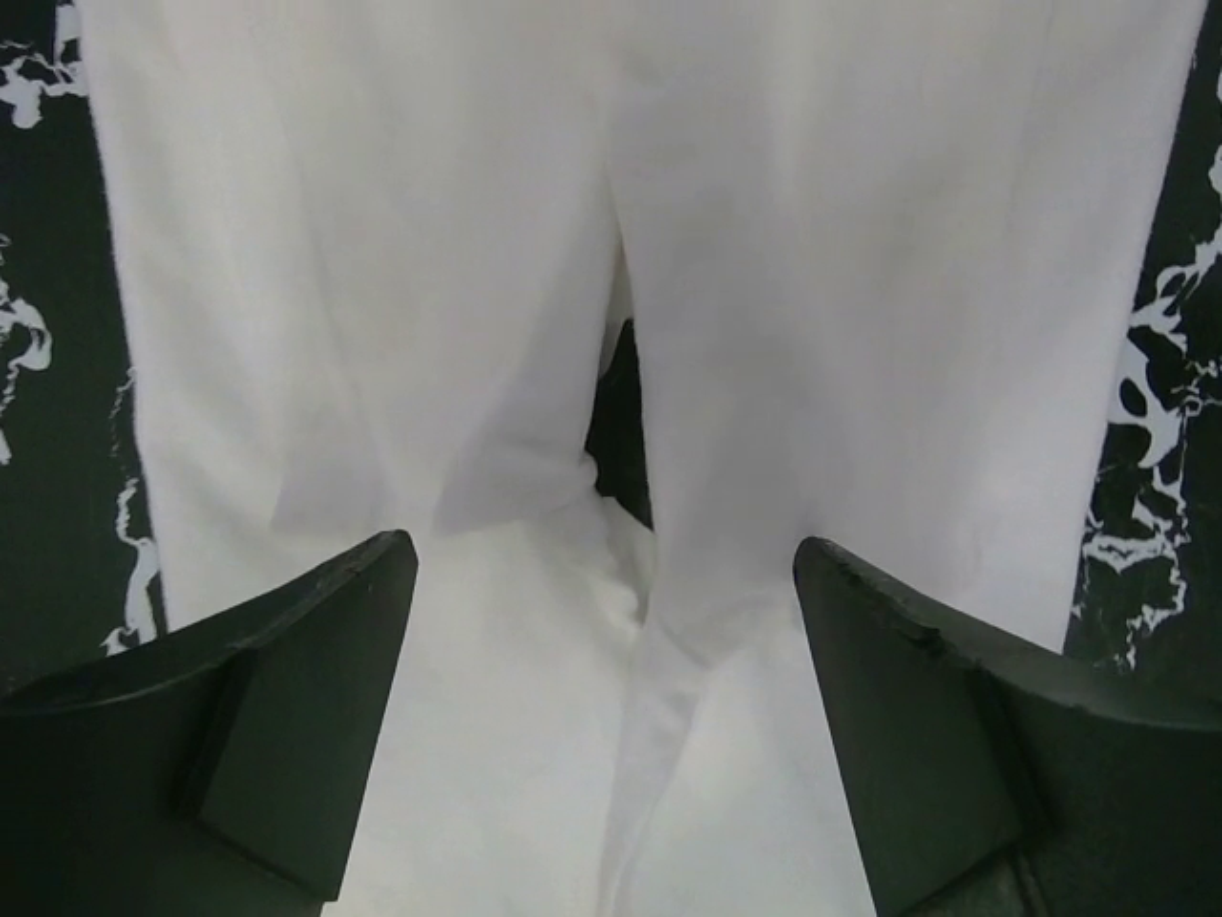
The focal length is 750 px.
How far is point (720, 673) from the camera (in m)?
0.187
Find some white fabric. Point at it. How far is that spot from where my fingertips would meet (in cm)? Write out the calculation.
Where the fingertips would meet: at (604, 562), depth ≈ 14.9 cm
White fabric: at (881, 205), depth ≈ 16.1 cm
Forward = object depth − fingertip depth = 16.1 − 14.9 = 1.2 cm
Right of the fingertips ≈ 6.0 cm
Down from the fingertips ≈ -7.6 cm
Distance = √(forward² + right² + down²) = √(1.2² + 6.0² + (-7.6)²) = 9.8 cm
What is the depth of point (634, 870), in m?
0.197
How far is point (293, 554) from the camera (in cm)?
19.3
